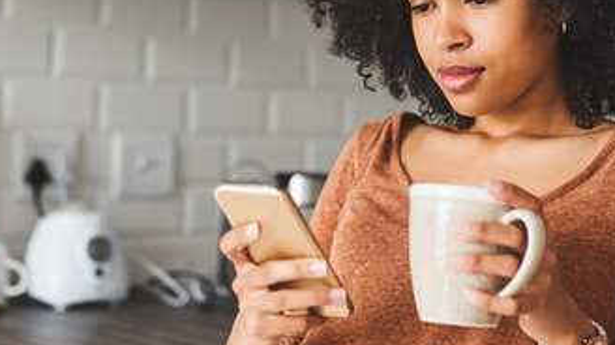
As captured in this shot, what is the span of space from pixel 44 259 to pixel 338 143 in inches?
31.7

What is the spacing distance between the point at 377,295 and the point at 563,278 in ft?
0.55

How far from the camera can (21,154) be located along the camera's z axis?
8.47ft

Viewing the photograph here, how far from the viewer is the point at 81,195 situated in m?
2.67

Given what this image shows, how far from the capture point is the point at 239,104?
2869mm

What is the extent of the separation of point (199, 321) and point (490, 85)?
4.28 ft

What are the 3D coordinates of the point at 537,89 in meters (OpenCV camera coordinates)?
(0.21, -0.08, 1.27)

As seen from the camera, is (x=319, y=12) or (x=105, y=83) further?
(x=105, y=83)

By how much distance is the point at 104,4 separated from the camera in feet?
8.73

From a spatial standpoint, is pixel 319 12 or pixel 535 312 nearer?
pixel 535 312

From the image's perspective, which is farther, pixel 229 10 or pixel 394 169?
pixel 229 10

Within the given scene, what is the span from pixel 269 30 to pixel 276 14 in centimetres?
4

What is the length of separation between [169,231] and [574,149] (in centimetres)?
166

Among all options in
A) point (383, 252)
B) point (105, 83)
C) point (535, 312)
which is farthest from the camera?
point (105, 83)

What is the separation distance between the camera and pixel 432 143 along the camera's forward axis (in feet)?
4.37

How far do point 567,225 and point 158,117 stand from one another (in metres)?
1.68

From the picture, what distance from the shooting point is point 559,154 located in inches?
48.7

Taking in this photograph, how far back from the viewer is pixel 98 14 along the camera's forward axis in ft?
8.71

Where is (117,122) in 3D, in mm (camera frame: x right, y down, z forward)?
(-366, -96, 2699)

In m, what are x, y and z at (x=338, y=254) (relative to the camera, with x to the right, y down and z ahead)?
(0.03, 0.07, 1.27)

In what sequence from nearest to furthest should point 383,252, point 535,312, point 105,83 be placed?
1. point 535,312
2. point 383,252
3. point 105,83

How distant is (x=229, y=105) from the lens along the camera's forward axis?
285 centimetres

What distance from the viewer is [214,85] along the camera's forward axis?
2830 mm
